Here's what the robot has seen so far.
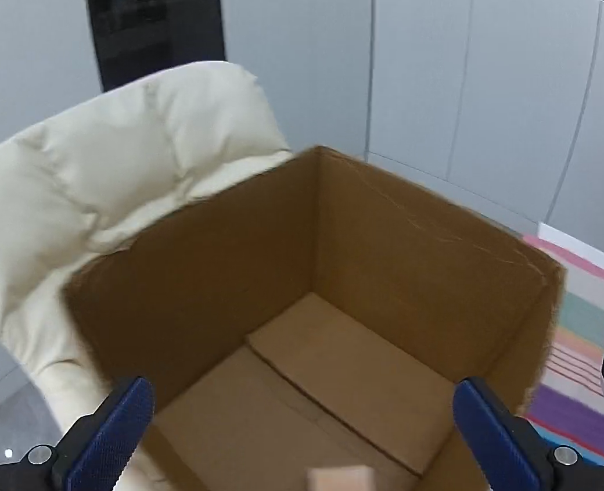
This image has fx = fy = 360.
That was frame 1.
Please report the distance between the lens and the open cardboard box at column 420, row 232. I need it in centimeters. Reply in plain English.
Estimated at 33.4 cm.
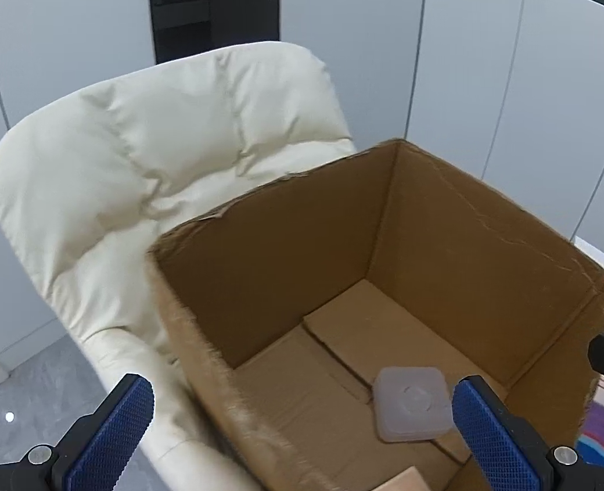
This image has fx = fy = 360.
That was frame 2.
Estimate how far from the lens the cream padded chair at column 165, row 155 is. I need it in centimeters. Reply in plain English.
That's 41.1 cm.
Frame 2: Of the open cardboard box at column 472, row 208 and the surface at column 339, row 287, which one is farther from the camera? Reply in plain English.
The surface at column 339, row 287 is further away.
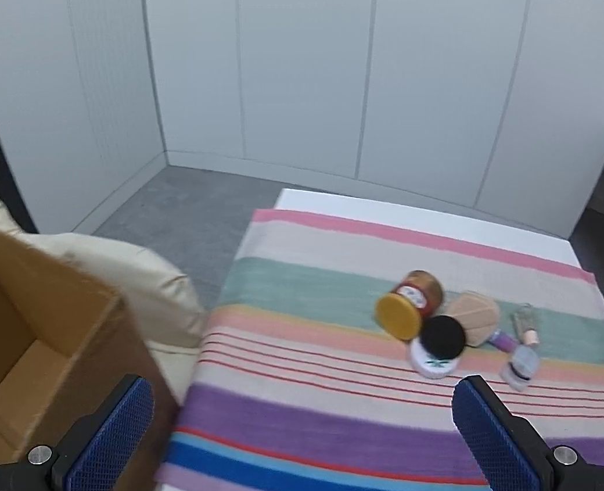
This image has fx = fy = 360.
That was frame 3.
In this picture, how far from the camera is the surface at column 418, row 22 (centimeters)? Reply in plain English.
I'd say 90.6 cm.
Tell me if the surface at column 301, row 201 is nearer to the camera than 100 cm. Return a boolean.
True
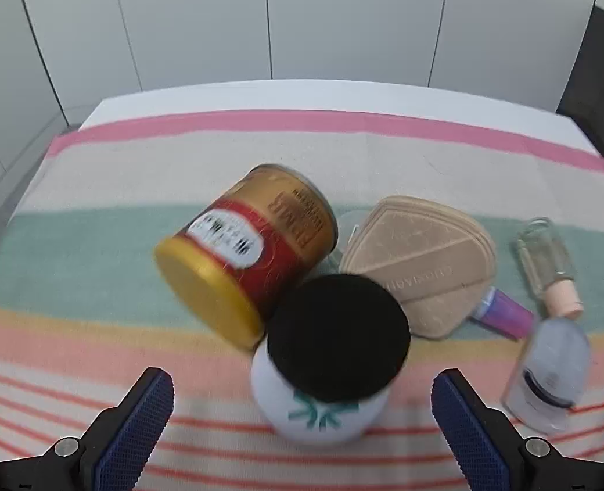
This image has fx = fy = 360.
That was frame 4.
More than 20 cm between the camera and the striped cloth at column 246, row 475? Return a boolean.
False
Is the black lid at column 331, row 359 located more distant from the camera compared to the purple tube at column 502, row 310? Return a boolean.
False
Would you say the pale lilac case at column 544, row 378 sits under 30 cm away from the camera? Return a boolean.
True
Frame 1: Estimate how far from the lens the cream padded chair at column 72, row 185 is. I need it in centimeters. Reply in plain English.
Around 37.1 cm.
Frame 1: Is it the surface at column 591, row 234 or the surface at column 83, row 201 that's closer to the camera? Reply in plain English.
The surface at column 83, row 201, it seems.
